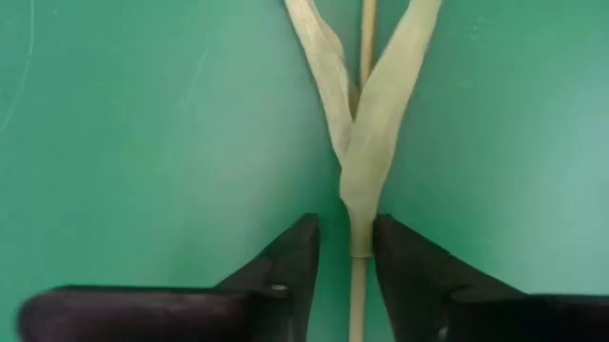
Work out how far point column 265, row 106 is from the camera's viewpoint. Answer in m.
0.105 meters
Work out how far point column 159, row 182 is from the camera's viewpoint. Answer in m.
0.101 meters
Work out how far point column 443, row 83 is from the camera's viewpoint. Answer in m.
0.104 meters
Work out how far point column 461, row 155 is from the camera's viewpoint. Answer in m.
0.103 meters
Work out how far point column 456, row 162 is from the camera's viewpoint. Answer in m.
0.103 meters
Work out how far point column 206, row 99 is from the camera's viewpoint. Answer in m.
0.103 meters
